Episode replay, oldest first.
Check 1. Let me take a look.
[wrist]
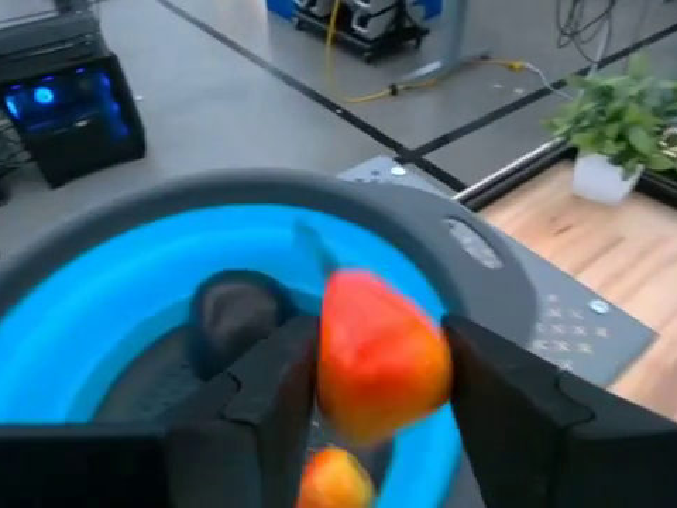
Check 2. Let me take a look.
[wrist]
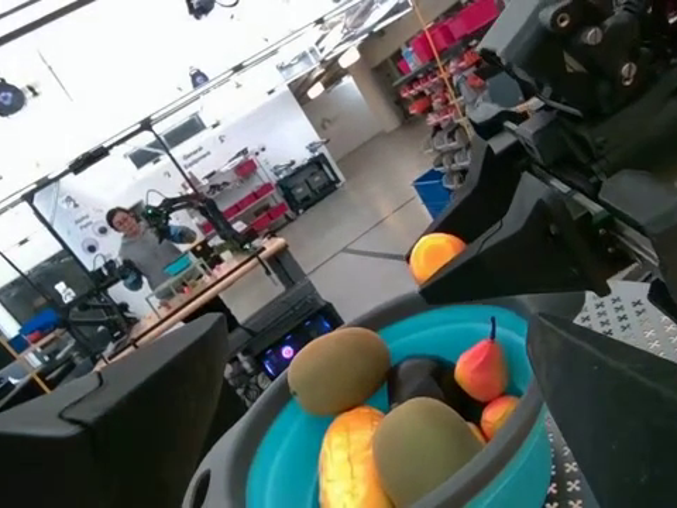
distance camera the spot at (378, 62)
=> 212.8 in
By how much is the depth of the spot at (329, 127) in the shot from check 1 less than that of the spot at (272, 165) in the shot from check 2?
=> 108.7 in
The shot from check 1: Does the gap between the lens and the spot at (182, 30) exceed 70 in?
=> Yep
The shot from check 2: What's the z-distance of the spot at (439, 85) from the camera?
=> 124.4 in
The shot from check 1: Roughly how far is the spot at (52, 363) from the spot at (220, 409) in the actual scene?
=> 6.3 in
